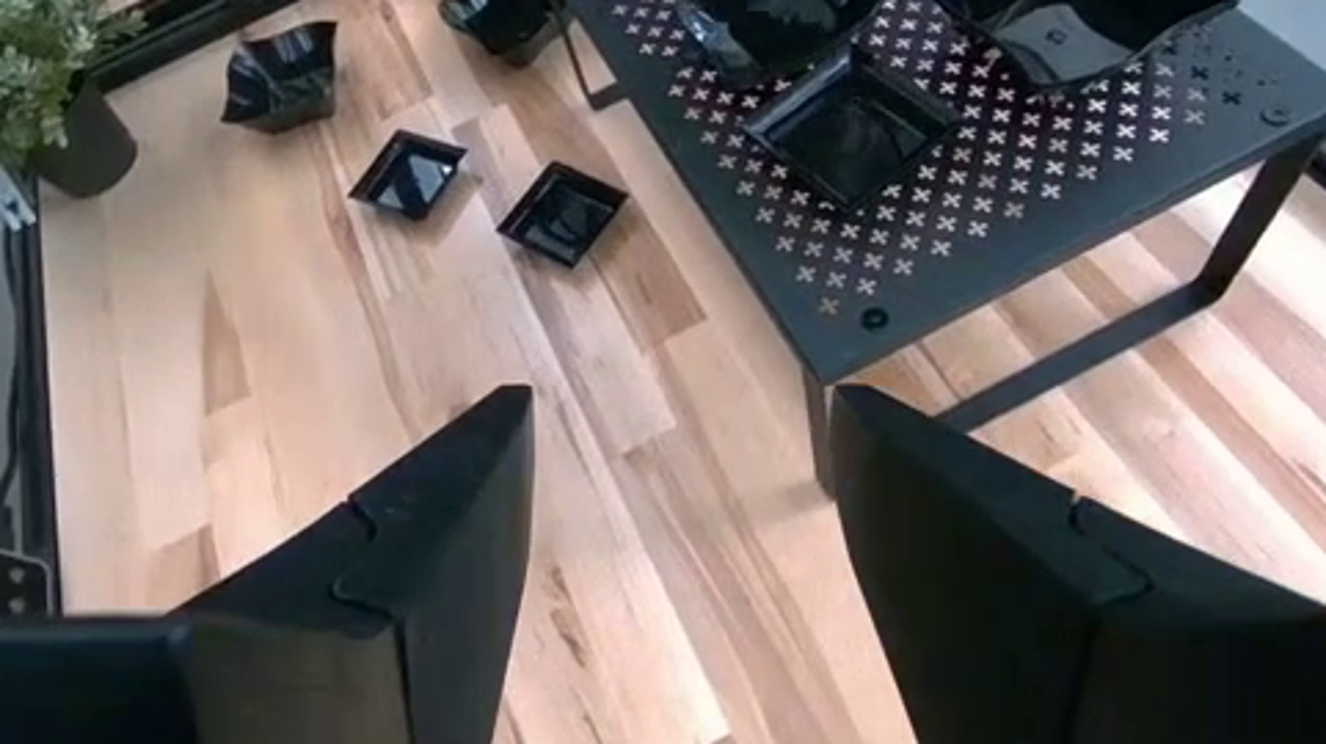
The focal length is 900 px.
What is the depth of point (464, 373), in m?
0.528
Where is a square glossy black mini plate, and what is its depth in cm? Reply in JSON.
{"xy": [566, 210], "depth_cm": 56.3}
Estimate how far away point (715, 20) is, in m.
0.386
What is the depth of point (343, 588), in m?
0.060
